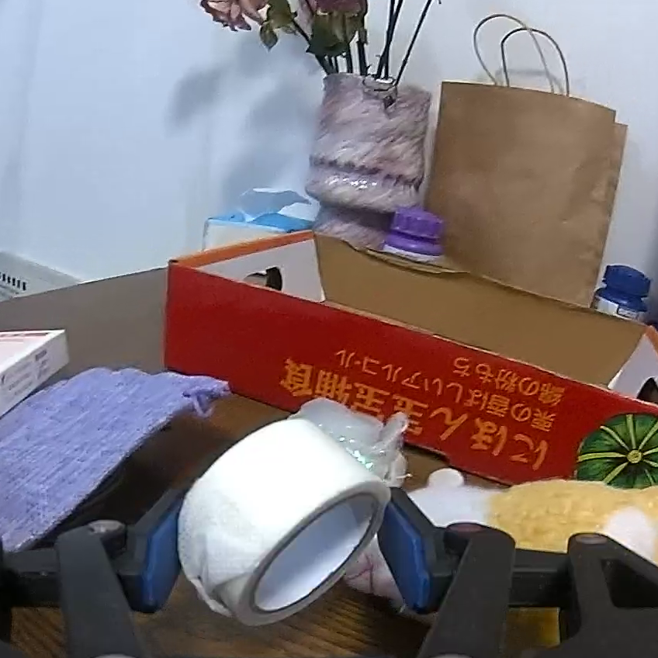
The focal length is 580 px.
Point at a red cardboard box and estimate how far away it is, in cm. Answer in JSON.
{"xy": [518, 385], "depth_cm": 27.1}
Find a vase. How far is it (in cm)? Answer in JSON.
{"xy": [368, 157], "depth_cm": 57.4}
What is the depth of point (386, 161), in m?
0.576
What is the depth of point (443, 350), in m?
0.283
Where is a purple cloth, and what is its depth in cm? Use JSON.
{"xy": [32, 469], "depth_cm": 20.2}
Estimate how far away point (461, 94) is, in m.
0.567
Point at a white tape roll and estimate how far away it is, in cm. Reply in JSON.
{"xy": [282, 514], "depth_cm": 11.0}
